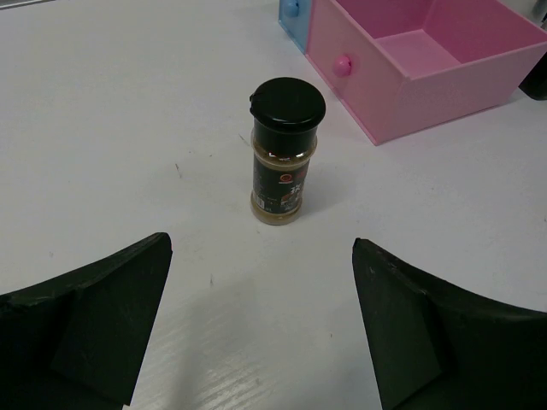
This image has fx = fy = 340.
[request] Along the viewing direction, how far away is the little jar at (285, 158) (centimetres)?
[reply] 19.3 centimeters
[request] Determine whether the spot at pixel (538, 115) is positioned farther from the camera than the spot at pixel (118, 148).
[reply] yes
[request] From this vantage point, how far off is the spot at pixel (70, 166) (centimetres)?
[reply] 27.3 centimeters
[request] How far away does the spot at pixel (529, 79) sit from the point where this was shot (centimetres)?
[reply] 35.6 centimeters
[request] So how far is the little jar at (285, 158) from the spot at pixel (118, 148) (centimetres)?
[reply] 17.0 centimeters
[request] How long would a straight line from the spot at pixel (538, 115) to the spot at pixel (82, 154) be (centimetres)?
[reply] 44.4 centimeters
